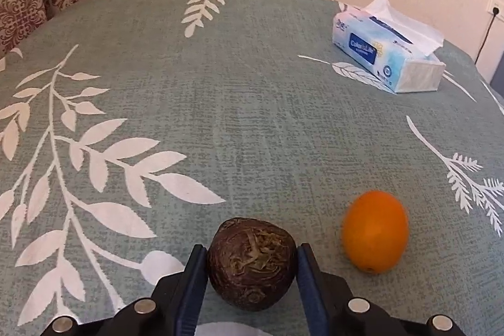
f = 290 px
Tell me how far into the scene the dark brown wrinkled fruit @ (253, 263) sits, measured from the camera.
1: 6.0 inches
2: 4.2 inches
2
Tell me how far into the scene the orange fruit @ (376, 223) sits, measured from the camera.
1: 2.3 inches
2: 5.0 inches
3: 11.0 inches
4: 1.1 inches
2
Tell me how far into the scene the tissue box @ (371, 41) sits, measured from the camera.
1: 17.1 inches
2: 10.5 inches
2
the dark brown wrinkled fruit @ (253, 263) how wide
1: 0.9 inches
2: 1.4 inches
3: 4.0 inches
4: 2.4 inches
2
